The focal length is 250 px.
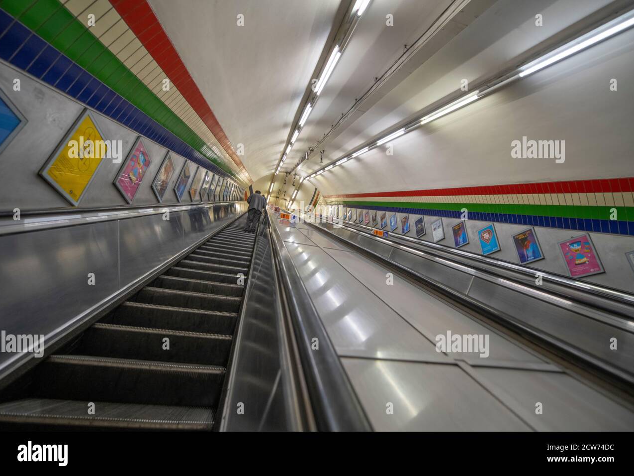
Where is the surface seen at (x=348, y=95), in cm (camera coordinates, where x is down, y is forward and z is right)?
(-421, 732, 93)

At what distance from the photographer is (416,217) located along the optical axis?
9541 mm

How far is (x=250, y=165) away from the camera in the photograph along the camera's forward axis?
15163 mm

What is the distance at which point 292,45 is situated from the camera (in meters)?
5.03

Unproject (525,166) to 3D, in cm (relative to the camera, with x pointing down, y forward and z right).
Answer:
(-151, 529, 443)

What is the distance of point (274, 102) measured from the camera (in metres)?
7.44

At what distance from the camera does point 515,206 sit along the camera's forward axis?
18.9 feet

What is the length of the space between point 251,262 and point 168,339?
7.39ft

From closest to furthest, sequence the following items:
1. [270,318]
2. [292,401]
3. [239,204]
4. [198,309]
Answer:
1. [292,401]
2. [270,318]
3. [198,309]
4. [239,204]

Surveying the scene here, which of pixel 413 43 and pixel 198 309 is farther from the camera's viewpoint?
pixel 413 43

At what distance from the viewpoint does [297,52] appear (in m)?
5.30

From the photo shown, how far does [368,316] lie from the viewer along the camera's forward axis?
6.35 ft

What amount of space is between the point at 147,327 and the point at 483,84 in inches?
247

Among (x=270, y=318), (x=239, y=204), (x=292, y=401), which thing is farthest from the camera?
(x=239, y=204)

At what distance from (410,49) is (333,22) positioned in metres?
1.58

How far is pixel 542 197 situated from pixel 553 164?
28.8 inches

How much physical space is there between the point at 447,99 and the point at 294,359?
22.7 ft

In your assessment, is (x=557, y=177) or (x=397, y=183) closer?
(x=557, y=177)

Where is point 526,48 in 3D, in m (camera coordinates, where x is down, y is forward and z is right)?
(-3.17, 4.18, 3.51)

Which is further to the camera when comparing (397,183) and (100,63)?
(397,183)

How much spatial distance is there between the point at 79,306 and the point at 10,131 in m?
1.42

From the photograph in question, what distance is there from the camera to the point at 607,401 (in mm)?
1300

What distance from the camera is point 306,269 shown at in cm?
319
